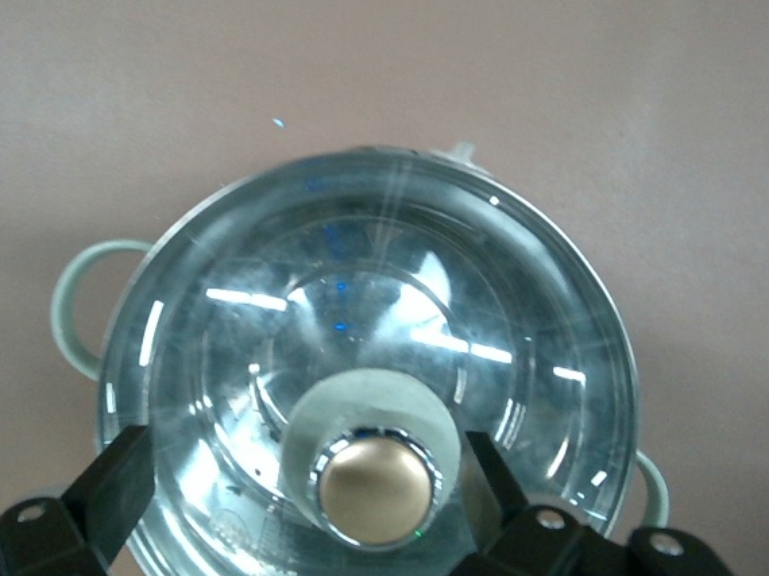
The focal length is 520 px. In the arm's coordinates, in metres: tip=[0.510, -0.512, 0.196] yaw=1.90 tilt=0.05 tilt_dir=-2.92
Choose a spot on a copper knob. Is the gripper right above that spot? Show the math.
Copper knob: pixel (375, 484)
Going straight down, the gripper lands at: (309, 453)
Gap right in the picture ≈ 0.020 m
Gap up in the picture ≈ -0.008 m
Picture right, in the arm's axes = (cos(yaw), sin(yaw)) = (cos(1.90), sin(1.90)) = (-0.323, 0.946)
Picture up, in the arm's axes = (-sin(yaw), cos(yaw)) = (-0.946, -0.323)
Move = gap right · picture right + gap up · picture up = 0.020 · (-0.323, 0.946) + (-0.008) · (-0.946, -0.323) = (0.001, 0.022) m
New position = tip + move = (0.510, -0.512) + (0.001, 0.022) = (0.511, -0.490) m
Length of the move = √(0.001² + 0.022²) = 0.022 m
Lined up (within 0.02 m)? 0.022 ≥ 0.02, so no
